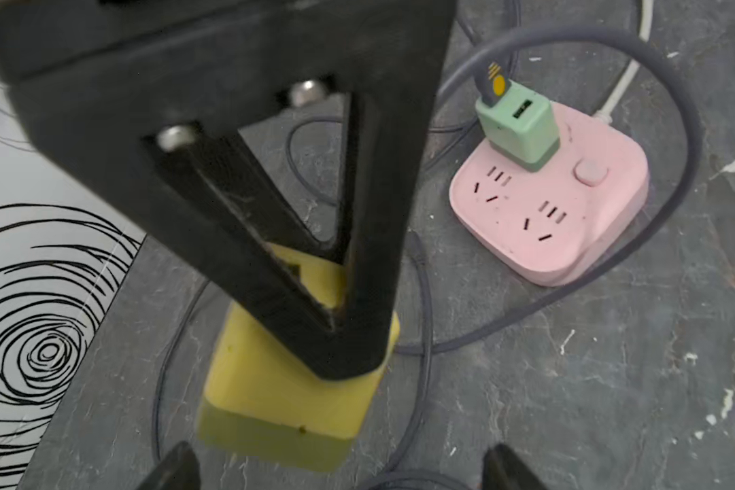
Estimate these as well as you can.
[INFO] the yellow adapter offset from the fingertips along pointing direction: 15 mm
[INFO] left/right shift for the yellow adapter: left 16 mm
